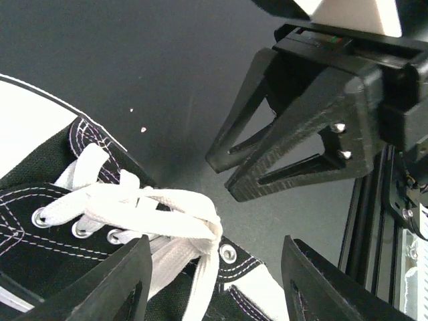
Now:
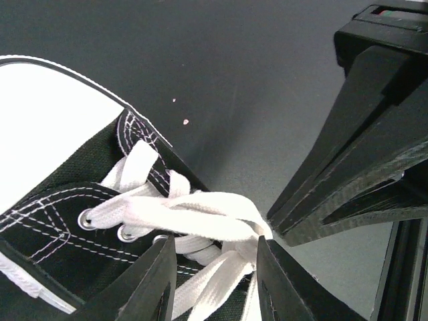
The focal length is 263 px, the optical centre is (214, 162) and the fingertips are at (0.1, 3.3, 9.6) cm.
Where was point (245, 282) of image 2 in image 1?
[192, 265]
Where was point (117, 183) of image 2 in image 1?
[70, 183]
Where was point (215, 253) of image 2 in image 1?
[165, 242]
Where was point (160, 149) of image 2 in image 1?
[113, 152]
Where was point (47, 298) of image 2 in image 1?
[2, 297]
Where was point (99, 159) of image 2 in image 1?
[52, 162]
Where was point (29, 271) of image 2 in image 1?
out of view
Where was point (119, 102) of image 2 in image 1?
[73, 111]
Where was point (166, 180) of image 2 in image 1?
[116, 178]
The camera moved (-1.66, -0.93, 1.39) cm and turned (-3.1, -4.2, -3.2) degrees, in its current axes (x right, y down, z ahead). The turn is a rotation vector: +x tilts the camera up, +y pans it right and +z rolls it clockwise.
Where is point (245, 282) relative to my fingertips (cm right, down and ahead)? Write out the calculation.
Same point in image 1: (192, 265)
Lens distortion: small
Without the rotation = (192, 265) rotated by (3.1, 4.2, 3.2) degrees = (206, 248)
Shift in x = 206 - 245 = -39 px
Pixels from centre = 206 - 214 = -8 px
Depth = (focal length * move right - pixels from centre * move ahead) / shift = (263 * (-1.66) - (-8) * 1.39) / (-39) = (-436.58 - (-11.12)) / (-39) = -425.46 / (-39) = 10.9 cm
Right of the camera = (x - centre x) * depth / focal length = (245 - 214) * 10.9 / 263 = 1.3 cm
Down from the camera = (y - centre y) * depth / focal length = (282 - 162) * 10.9 / 263 = 5.0 cm
From the fingertips = (right, down, depth) - fingertips = (1.3, 5.0, 10.9) - (0.1, 3.3, 9.6) = (1.2, 1.7, 1.3) cm
Would the fingertips close on that exact spot? no
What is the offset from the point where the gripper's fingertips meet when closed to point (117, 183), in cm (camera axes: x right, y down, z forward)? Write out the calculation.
Same point in image 1: (70, 183)
Lens distortion: small
Without the rotation = (70, 183) rotated by (3.1, 4.2, 3.2) degrees = (94, 161)
Shift in x = 94 - 117 = -23 px
Pixels from centre = 94 - 214 = -120 px
Depth = (focal length * move right - pixels from centre * move ahead) / shift = (263 * (-1.66) - (-120) * 1.39) / (-23) = (-436.58 - (-166.8)) / (-23) = -269.78 / (-23) = 11.7 cm
Right of the camera = (x - centre x) * depth / focal length = (117 - 214) * 11.7 / 263 = -4.3 cm
Down from the camera = (y - centre y) * depth / focal length = (183 - 162) * 11.7 / 263 = 0.9 cm
From the fingertips = (right, down, depth) - fingertips = (-4.3, 0.9, 11.7) - (0.1, 3.3, 9.6) = (-4.4, -2.4, 2.1) cm
Would the fingertips close on that exact spot? no
